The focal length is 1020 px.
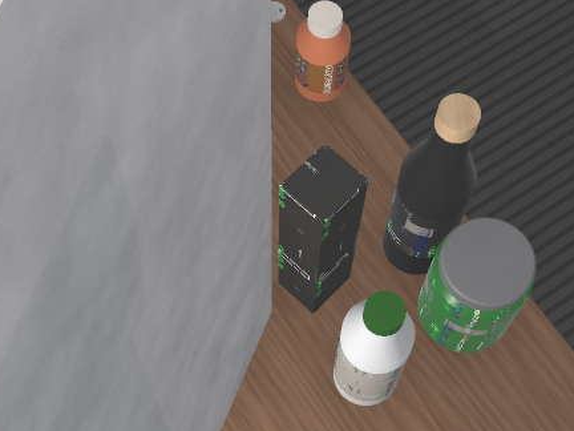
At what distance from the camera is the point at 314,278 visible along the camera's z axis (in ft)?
2.666

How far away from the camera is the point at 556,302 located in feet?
5.210

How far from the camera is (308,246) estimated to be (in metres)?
0.768

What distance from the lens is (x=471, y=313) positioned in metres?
0.783

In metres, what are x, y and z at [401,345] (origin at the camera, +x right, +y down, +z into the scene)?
(0.084, 0.095, 0.741)

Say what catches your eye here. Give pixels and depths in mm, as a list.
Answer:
- box [319, 226]: 721 mm
- jar [476, 284]: 773 mm
- bottle [433, 186]: 762 mm

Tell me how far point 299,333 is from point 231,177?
36.0 cm

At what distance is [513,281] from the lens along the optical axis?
775 mm

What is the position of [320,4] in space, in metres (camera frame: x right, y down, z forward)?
(0.030, -0.182, 0.896)

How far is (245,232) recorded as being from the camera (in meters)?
0.633

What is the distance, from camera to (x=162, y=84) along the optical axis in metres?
0.375

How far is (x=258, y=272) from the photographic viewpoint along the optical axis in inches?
29.07
